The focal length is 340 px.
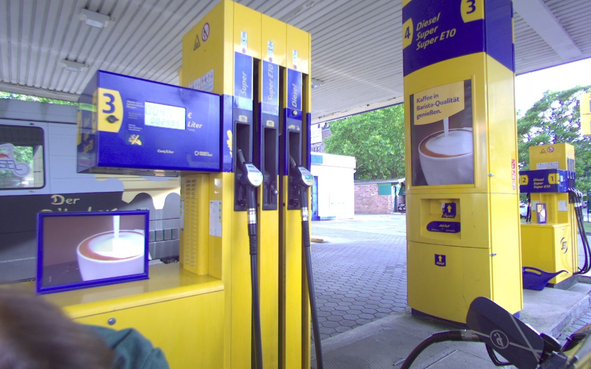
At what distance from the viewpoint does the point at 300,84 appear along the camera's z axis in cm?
195

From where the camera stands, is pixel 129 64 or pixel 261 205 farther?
pixel 261 205

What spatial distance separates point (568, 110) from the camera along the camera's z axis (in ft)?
78.9

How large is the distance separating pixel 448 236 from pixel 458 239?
3.22ft

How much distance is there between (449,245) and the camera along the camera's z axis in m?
10.9

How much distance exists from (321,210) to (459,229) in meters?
8.81

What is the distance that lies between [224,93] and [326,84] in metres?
0.62

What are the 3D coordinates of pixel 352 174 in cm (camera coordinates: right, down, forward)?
(424, -72, 2577)

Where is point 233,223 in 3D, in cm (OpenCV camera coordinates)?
(-352, 216, 1947)

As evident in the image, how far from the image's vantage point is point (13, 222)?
4058mm

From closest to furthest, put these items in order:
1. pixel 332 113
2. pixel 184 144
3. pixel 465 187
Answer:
1. pixel 184 144
2. pixel 465 187
3. pixel 332 113

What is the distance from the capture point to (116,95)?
52.3 inches

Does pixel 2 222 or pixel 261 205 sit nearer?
pixel 2 222

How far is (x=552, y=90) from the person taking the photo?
2324 cm

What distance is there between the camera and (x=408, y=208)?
12.6ft

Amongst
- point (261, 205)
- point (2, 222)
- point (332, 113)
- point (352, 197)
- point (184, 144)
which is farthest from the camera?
point (352, 197)

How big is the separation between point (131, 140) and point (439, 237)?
14.2 metres

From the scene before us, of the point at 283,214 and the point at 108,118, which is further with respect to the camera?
the point at 283,214

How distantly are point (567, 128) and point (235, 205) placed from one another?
21.8 meters

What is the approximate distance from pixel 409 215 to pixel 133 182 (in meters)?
3.78

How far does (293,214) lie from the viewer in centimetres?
1081

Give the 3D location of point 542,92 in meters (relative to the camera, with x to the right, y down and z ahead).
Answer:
(17.12, -6.18, 24.14)

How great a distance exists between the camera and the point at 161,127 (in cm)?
124
